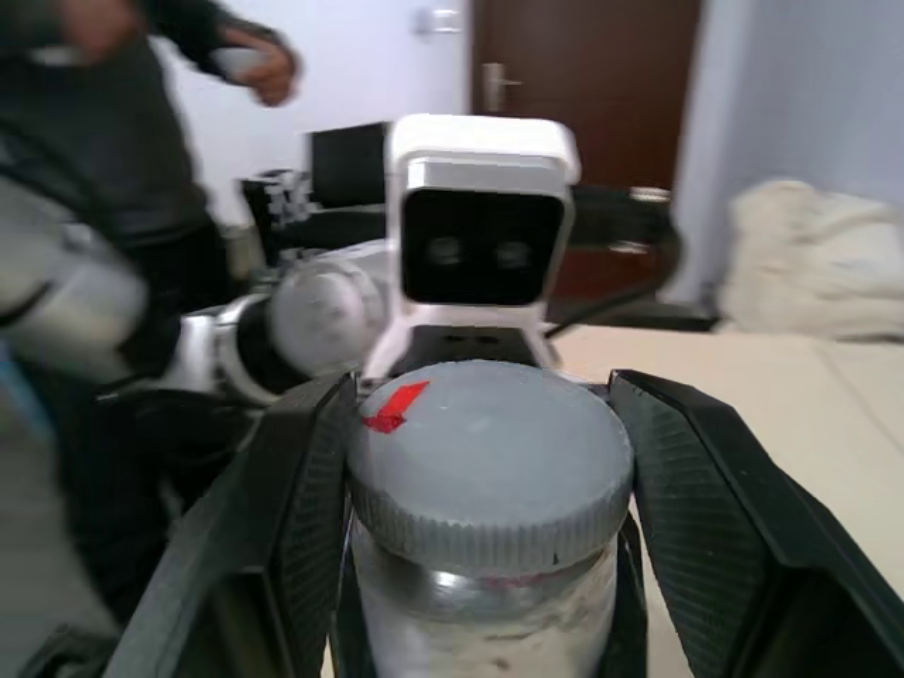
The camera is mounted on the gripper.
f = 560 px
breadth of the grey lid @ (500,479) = 4.1 centimetres
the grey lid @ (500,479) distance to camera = 8.0 centimetres
